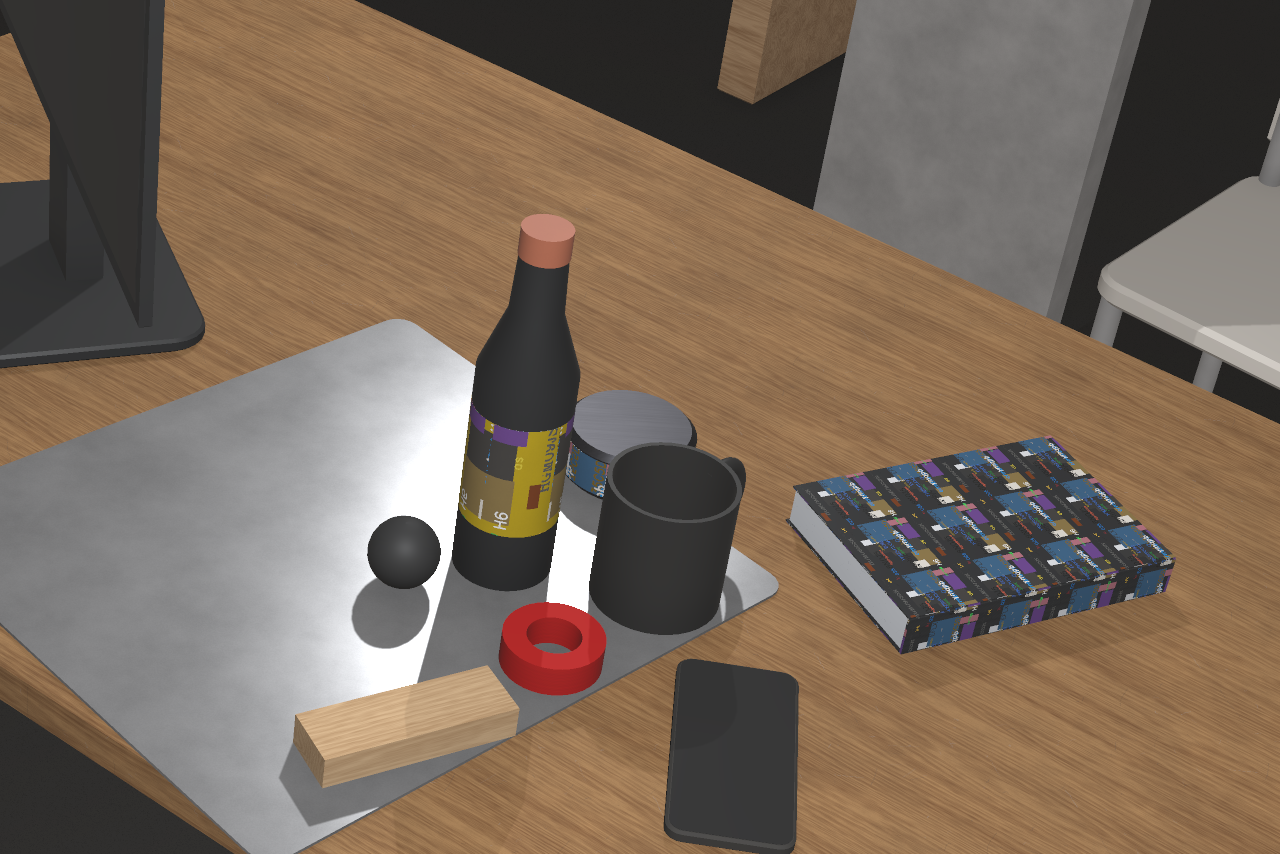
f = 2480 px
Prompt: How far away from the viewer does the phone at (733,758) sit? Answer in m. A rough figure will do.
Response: roughly 1.4 m

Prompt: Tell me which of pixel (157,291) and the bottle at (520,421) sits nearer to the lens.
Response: the bottle at (520,421)

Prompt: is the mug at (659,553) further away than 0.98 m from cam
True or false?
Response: true

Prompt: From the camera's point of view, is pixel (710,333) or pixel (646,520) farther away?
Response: pixel (710,333)

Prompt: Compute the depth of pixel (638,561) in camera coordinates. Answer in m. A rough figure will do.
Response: roughly 1.4 m

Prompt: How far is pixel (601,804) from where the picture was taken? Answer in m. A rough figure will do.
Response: roughly 1.3 m

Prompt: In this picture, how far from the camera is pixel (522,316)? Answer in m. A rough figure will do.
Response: roughly 1.4 m

